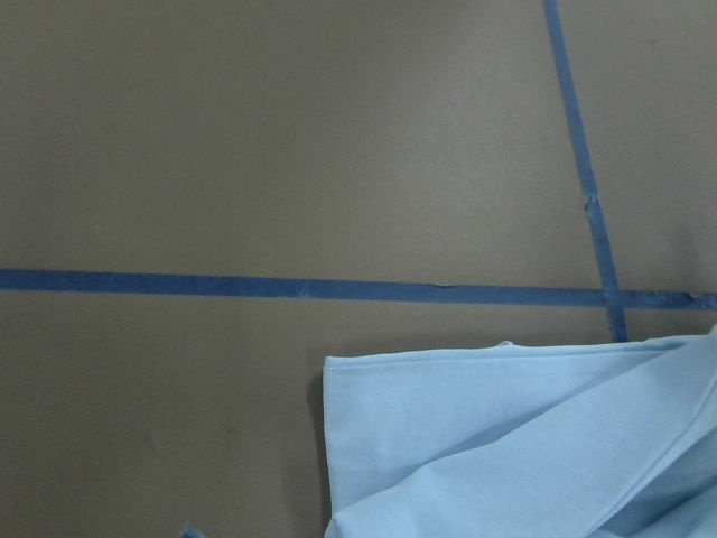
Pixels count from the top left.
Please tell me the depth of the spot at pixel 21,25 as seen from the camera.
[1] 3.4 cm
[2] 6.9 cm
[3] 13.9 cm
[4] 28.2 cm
4
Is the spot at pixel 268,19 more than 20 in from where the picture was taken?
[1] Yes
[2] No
2
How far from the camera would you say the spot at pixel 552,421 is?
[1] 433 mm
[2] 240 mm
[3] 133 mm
2
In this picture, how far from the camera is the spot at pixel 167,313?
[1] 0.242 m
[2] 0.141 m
1
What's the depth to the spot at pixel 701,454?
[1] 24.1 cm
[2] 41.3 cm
1
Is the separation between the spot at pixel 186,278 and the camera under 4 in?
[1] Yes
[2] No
2
